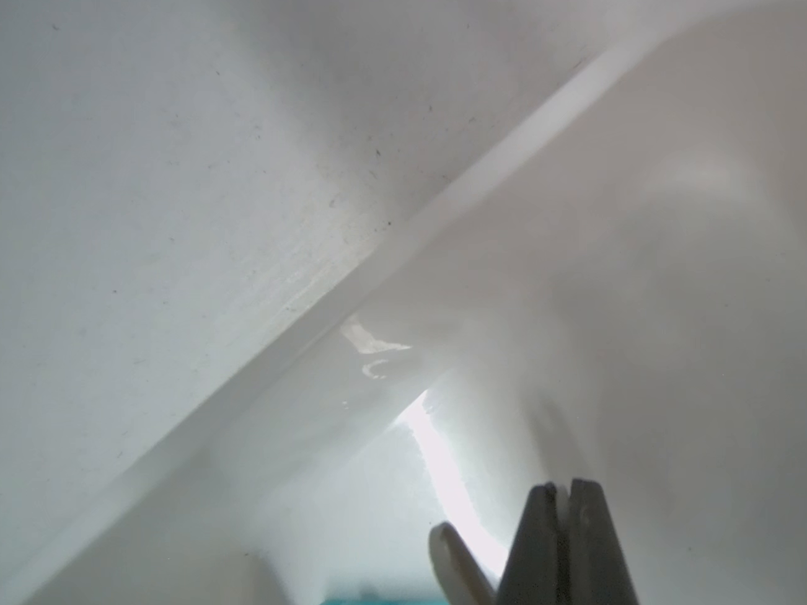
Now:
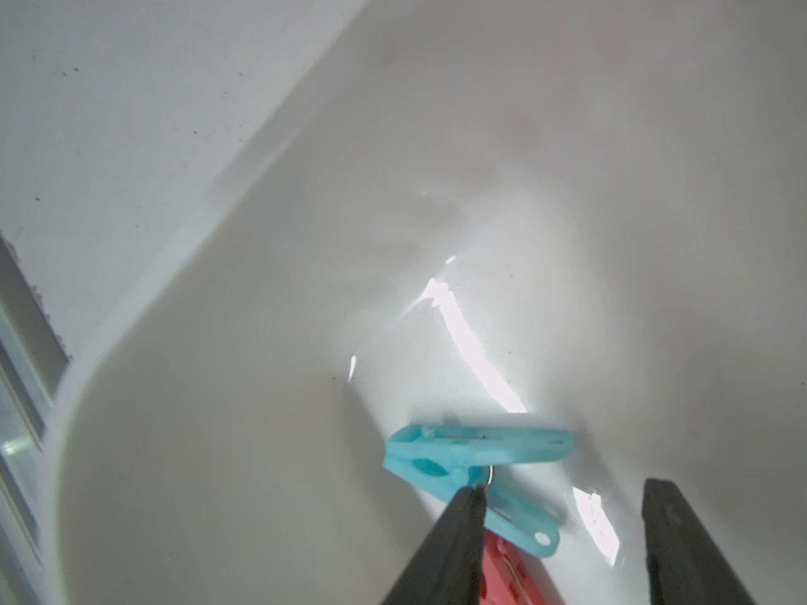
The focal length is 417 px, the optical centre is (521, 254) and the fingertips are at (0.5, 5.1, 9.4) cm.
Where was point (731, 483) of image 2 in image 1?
out of view
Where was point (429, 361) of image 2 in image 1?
[351, 531]
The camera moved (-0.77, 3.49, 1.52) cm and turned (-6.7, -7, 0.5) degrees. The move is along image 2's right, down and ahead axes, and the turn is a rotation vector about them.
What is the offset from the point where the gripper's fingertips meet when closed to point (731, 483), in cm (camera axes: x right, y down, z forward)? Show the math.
Same point in image 1: out of view, so can't triangulate
Estimated depth ≈ 11.6 cm
Right of the camera ≈ 5.8 cm
Down from the camera ≈ 5.9 cm
Offset = (right, down, depth) - fingertips = (5.8, 5.9, 11.6) - (0.5, 5.1, 9.4) = (5.3, 0.8, 2.2) cm
Between the fingers? no
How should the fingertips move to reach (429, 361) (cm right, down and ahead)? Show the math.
Same point in image 1: (351, 531)
Lens distortion: small, but non-square pixels can throw off triangulation
Estimated depth ≈ 13.2 cm
Right of the camera ≈ -2.9 cm
Down from the camera ≈ 3.2 cm
Offset = (right, down, depth) - fingertips = (-2.9, 3.2, 13.2) - (0.5, 5.1, 9.4) = (-3.4, -1.9, 3.8) cm
Between the fingers? no
